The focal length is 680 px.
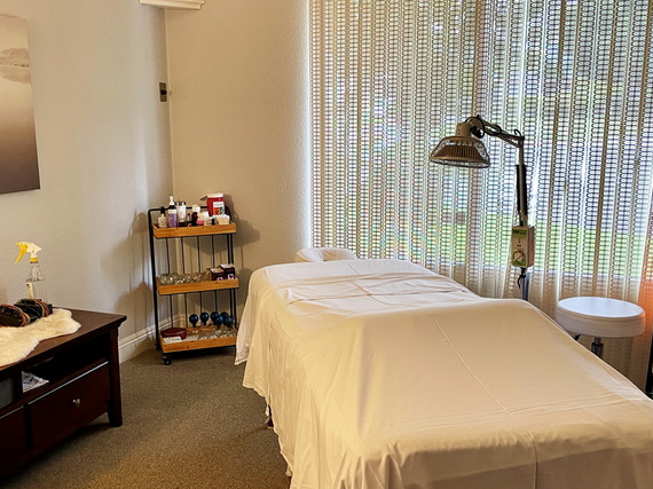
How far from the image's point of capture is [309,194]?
155 inches

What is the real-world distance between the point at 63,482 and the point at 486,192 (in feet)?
7.92

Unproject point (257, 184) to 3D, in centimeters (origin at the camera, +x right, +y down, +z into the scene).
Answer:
(-41, -35, 396)

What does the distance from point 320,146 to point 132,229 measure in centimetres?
115

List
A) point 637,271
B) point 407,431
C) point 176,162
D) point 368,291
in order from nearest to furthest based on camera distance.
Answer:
point 407,431 < point 368,291 < point 637,271 < point 176,162

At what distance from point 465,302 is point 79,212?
6.66 feet

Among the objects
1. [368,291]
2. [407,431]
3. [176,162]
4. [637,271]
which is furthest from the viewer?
[176,162]

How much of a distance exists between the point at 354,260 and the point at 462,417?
1.37 m

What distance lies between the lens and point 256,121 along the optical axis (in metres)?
3.89

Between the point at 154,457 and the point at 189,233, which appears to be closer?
the point at 154,457

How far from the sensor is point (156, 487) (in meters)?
2.47

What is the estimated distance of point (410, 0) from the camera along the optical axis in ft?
11.6

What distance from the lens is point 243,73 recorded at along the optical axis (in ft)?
12.7

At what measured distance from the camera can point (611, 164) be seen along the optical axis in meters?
3.37

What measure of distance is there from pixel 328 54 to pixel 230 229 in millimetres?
1100

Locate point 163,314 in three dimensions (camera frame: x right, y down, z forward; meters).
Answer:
(-0.99, 0.42, 4.07)

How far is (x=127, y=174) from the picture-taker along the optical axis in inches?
144

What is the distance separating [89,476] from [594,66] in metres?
2.88

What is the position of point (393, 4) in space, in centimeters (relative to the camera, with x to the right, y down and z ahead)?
(35, -125, 358)

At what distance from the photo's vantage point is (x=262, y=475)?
2568 millimetres

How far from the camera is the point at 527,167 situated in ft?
11.4

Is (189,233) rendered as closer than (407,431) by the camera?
No

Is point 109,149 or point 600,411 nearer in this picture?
point 600,411
